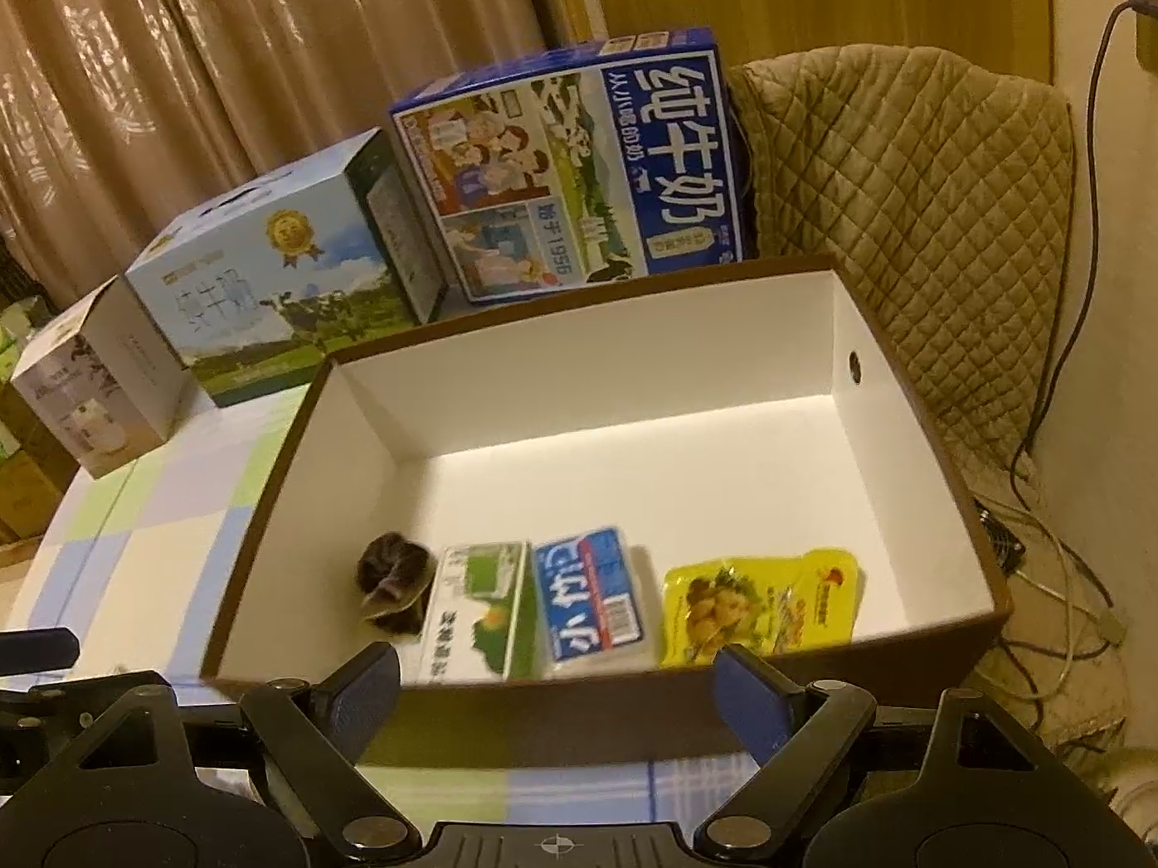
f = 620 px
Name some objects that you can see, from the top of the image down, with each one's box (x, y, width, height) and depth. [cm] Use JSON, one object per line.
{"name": "blue milk carton box", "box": [392, 28, 348, 276], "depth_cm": 45.9}
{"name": "beige quilted chair cover", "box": [728, 45, 346, 422], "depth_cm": 47.6}
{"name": "blue milk carton box", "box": [126, 129, 319, 276], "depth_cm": 48.6}
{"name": "open brown white box", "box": [202, 258, 809, 507], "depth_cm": 41.9}
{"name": "blue white small box", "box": [533, 527, 112, 138], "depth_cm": 33.1}
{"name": "dark brown hair scrunchie", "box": [356, 531, 78, 103], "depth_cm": 36.3}
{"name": "green white small box", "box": [419, 541, 119, 143], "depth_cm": 33.4}
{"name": "yellow food packet", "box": [660, 549, 200, 118], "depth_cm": 31.4}

